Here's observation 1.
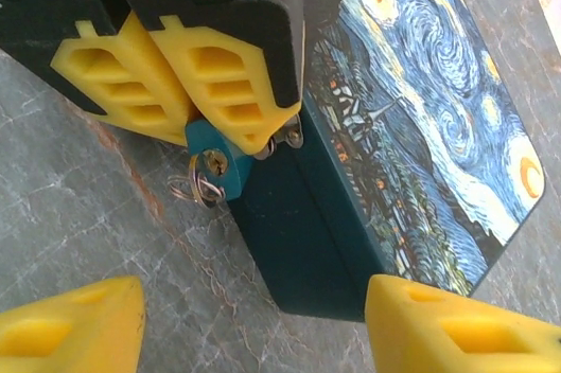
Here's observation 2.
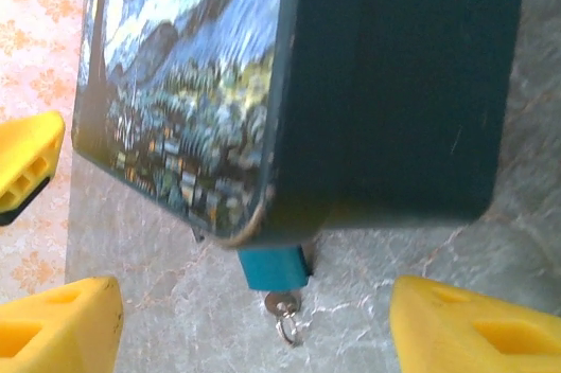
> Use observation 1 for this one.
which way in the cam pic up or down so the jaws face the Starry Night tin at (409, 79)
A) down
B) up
B
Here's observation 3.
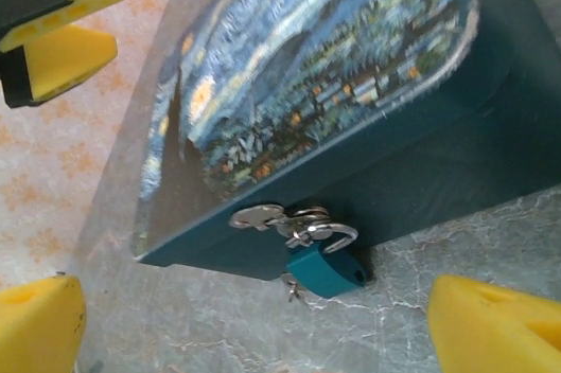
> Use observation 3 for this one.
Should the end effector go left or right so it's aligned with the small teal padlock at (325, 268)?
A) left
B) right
B
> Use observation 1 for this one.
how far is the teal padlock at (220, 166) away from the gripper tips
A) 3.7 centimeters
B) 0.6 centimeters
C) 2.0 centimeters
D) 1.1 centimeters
A
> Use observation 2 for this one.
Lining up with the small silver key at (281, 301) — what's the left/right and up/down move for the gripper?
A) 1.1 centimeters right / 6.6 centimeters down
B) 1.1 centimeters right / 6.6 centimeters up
A
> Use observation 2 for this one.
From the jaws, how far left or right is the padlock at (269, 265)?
0.5 centimeters right.
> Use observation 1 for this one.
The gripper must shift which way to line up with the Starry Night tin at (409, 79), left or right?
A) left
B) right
B
